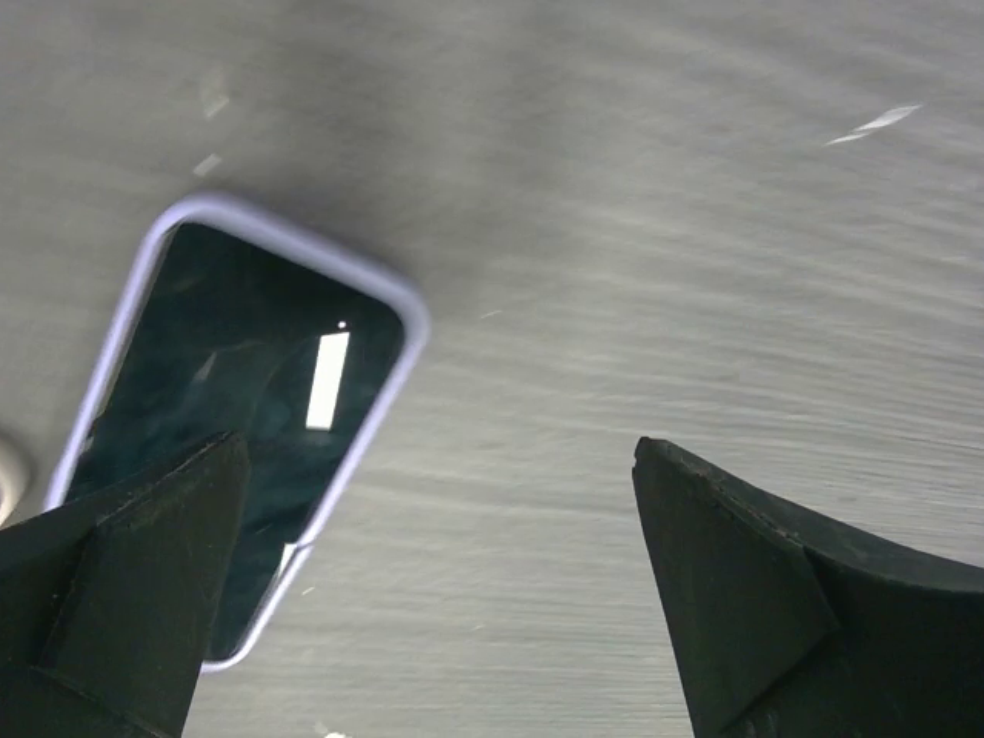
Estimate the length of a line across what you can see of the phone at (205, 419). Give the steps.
Real span ≈ 7.8 cm
Opposite edges: (99, 361), (340, 494)
Span in pixels = sqrt((340 - 99)^2 + (494 - 361)^2) = 275 px
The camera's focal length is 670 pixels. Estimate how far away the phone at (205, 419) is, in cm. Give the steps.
Depth = focal length * real span / span in pixels = 670 * 7.8 / 275 = 19.0 cm
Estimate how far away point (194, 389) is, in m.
0.183
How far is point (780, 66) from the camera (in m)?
0.183
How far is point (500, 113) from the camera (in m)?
0.176
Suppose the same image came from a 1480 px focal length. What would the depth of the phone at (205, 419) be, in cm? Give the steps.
Depth = focal length * real span / span in pixels = 1480 * 7.8 / 275 = 42.0 cm
